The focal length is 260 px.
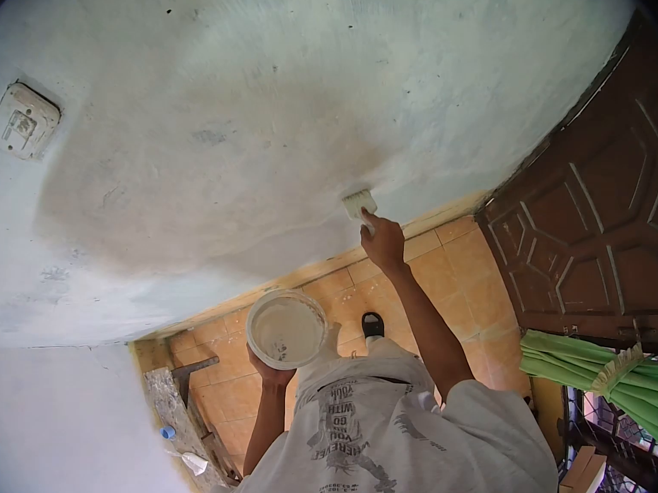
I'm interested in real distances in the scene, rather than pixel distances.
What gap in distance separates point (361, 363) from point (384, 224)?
328mm

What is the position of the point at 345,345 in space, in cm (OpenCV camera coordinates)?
(10.3, 58.3, 147.8)

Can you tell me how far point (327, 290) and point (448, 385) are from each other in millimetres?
1186

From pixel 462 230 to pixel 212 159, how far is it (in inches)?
60.19

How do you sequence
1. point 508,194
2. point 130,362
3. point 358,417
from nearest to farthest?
point 358,417 → point 508,194 → point 130,362

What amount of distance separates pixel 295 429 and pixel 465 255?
4.611 ft

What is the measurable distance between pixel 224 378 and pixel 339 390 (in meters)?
1.474

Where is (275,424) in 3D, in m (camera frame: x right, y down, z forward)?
(-0.111, 0.373, 0.454)

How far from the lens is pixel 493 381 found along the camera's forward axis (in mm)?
1215

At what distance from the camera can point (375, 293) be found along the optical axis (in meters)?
1.498

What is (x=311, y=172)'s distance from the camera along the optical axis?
1.531 feet

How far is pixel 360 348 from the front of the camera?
1.423 m

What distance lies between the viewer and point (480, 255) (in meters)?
1.408

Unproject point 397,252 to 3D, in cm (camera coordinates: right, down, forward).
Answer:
(13.6, 1.2, 50.9)

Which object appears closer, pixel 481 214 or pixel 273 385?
pixel 273 385

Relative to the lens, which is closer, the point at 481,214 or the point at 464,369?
the point at 464,369

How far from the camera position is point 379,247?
507 millimetres

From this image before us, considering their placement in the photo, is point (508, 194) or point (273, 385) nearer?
point (273, 385)

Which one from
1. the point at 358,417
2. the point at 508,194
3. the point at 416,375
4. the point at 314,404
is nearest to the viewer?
the point at 358,417

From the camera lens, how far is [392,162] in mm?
539

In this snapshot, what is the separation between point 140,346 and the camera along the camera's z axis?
136.4 cm

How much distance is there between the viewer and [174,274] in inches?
24.96

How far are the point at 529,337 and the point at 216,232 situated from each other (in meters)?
1.567
